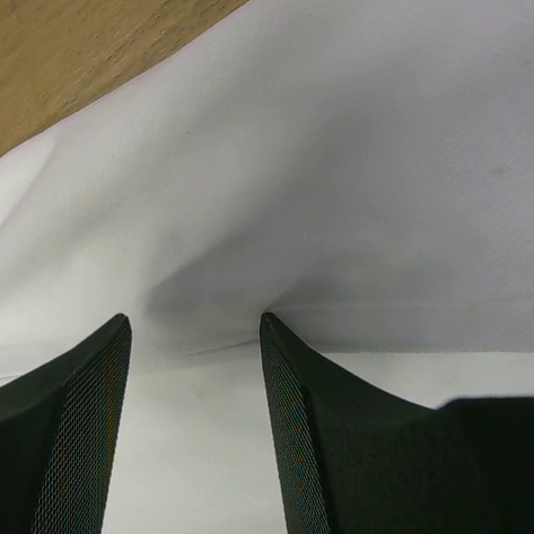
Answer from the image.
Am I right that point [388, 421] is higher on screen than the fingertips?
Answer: no
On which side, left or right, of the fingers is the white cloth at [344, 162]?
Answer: right
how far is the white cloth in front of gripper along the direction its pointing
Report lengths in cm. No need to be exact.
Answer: 2
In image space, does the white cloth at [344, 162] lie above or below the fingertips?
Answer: above
